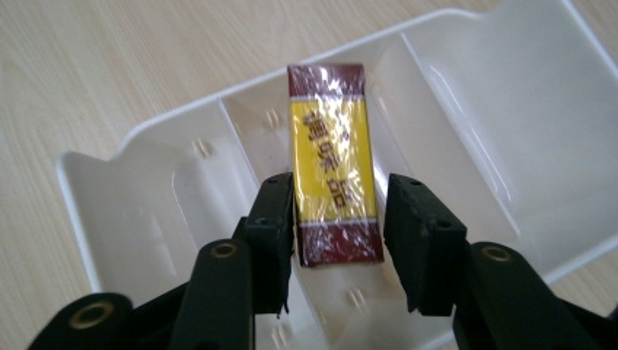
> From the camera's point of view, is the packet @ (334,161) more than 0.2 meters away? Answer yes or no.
no
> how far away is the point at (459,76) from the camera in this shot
0.224 meters
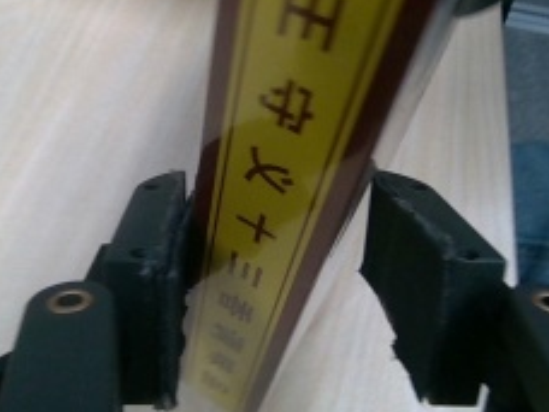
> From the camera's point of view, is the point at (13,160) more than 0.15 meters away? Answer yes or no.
yes
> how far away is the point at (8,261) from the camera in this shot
0.178 meters
